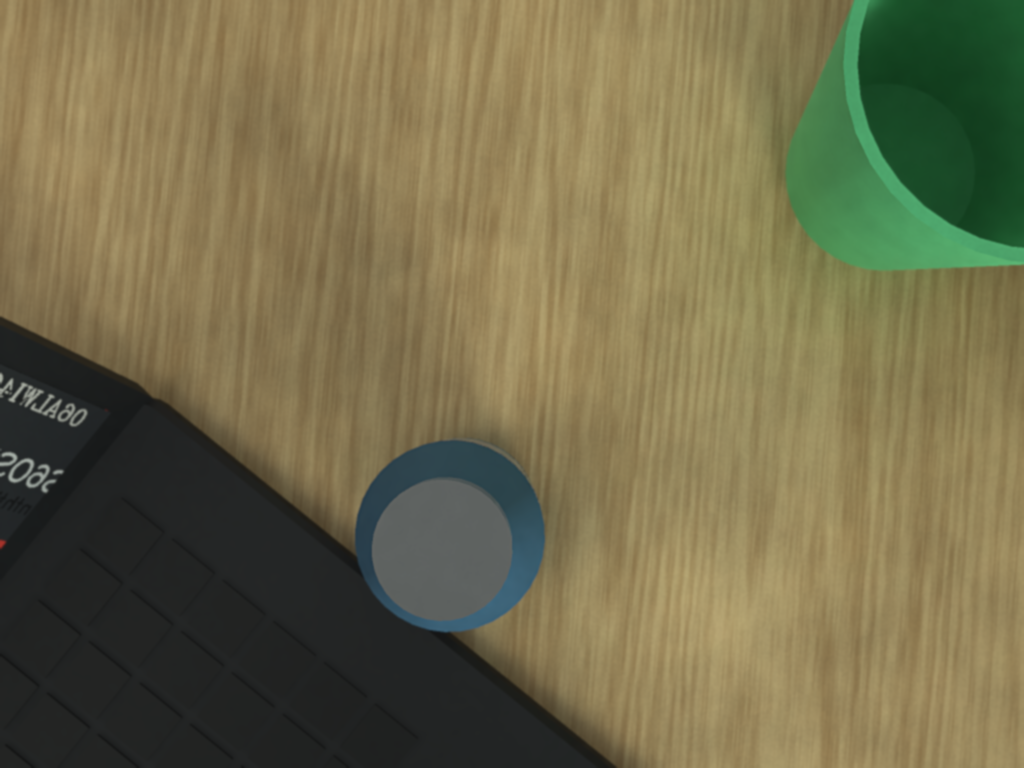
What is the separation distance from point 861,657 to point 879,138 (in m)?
0.16

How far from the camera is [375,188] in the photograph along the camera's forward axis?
0.36 m

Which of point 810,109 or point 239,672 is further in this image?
point 239,672

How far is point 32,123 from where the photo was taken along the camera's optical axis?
361 millimetres

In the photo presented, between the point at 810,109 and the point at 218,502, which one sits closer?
the point at 810,109

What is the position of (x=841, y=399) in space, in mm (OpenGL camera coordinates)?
(100, -5, -358)

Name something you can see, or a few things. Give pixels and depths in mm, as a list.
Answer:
- bottle (450, 534): 253 mm

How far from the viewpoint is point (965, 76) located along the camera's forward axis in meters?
0.34

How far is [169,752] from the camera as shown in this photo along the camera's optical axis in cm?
34.2

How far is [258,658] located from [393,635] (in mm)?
40

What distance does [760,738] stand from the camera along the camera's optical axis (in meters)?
0.35

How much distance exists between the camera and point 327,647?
34.4 cm

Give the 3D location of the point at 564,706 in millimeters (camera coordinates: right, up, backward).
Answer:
(16, -97, -355)

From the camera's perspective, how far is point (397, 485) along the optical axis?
27.3 centimetres

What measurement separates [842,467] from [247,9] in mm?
229

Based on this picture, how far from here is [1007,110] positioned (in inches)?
13.13

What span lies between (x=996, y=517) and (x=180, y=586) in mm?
243
